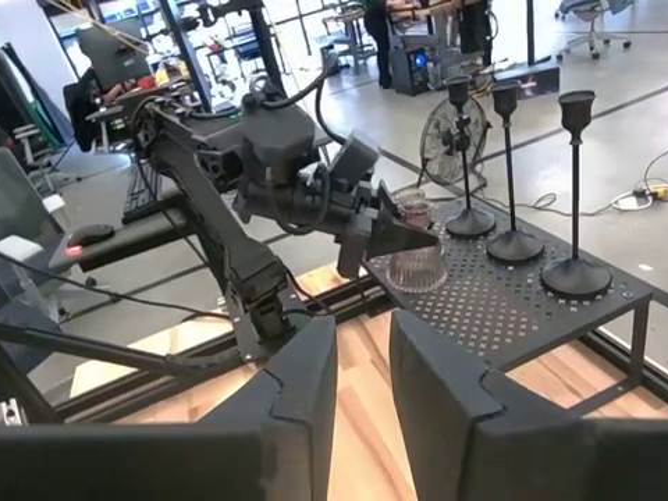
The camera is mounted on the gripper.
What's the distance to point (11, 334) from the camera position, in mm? I'd say 566 millimeters.
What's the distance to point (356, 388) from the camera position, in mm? I'd say 621 millimeters.
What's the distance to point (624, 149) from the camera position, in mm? I'd say 2833 millimeters.
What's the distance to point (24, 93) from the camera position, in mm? I'd say 4476 millimeters.
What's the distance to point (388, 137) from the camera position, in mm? I'd say 3990 millimeters.
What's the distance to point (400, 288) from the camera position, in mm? I'd say 564 millimeters.
